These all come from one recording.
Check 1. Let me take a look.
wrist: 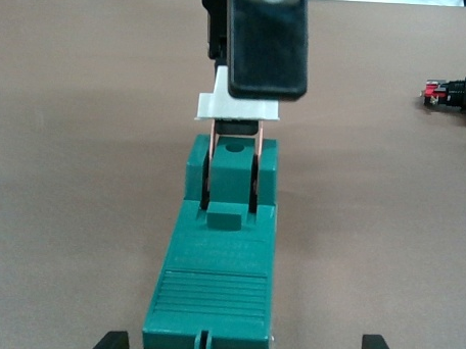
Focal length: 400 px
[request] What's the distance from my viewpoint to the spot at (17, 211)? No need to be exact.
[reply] 23 cm
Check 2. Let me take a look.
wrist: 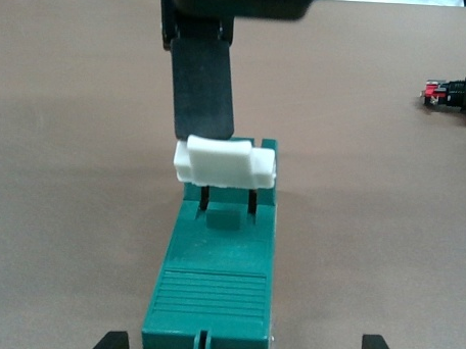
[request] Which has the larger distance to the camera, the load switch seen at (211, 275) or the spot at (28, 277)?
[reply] the spot at (28, 277)
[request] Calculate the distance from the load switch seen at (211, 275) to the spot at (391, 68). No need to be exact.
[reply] 36 cm
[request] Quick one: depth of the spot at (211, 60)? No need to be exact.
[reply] 16 cm
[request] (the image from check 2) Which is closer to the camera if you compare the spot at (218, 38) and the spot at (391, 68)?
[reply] the spot at (218, 38)
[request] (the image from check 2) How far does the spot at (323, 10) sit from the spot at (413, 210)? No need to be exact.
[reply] 46 cm
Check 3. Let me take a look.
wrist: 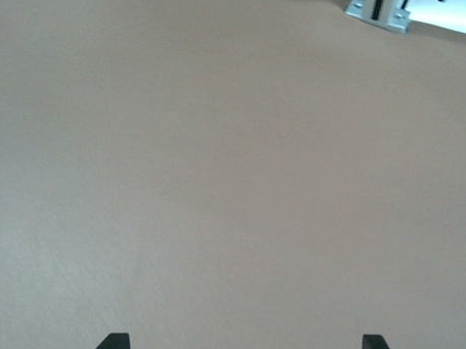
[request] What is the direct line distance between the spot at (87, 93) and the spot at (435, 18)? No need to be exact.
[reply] 46 cm
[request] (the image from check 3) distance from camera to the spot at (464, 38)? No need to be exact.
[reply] 50 cm
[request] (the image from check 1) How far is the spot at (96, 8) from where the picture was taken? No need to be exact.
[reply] 58 cm
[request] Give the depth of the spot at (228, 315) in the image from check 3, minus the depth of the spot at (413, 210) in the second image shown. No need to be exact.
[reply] 8 cm
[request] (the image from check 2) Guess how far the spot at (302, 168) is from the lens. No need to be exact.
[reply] 26 cm
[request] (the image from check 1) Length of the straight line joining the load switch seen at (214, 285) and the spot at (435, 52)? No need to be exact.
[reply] 44 cm
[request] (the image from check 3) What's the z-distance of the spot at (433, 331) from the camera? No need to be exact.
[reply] 29 cm
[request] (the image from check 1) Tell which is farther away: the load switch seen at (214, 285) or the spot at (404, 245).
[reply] the spot at (404, 245)
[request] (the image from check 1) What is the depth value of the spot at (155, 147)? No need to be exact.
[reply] 28 cm
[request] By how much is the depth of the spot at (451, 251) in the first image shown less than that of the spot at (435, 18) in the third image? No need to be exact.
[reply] 34 cm
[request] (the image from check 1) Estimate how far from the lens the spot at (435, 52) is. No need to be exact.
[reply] 46 cm
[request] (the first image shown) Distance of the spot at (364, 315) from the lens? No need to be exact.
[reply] 17 cm
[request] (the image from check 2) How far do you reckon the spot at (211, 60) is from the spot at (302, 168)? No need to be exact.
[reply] 12 cm
